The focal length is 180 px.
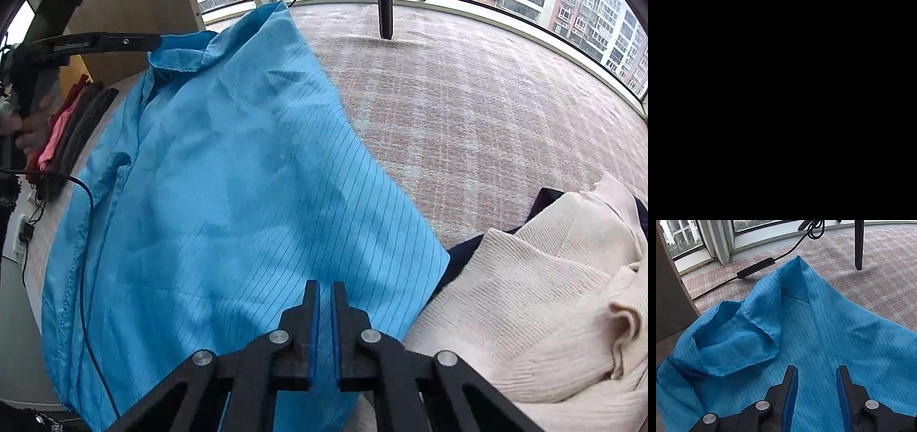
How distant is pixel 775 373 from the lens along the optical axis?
0.257 m

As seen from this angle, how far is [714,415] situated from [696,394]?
0.212m

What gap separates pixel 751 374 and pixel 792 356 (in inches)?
2.65

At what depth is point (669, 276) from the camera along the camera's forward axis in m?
0.228

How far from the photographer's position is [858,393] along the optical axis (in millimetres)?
81

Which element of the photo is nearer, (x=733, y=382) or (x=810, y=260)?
(x=733, y=382)

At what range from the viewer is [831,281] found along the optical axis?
350 millimetres

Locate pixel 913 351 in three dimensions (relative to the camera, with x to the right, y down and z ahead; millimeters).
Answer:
(205, 44, 239)

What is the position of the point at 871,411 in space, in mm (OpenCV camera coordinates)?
(35, 38, 65)

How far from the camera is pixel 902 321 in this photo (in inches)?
11.90

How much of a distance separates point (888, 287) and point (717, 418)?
1.295ft

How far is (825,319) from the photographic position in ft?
0.918

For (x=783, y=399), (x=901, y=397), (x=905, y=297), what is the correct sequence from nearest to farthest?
(x=783, y=399) < (x=901, y=397) < (x=905, y=297)

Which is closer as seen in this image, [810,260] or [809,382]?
[809,382]

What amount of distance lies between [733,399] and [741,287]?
0.706 feet

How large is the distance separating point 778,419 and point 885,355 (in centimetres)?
24.5

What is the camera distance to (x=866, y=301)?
1.070 ft

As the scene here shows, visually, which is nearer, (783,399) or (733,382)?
(783,399)

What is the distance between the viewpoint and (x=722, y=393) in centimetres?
24.4

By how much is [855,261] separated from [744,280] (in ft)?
0.811

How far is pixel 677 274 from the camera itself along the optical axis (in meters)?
0.233

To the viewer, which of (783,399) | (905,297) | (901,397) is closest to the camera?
(783,399)

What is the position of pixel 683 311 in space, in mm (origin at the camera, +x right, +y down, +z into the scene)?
(-188, -25, 284)
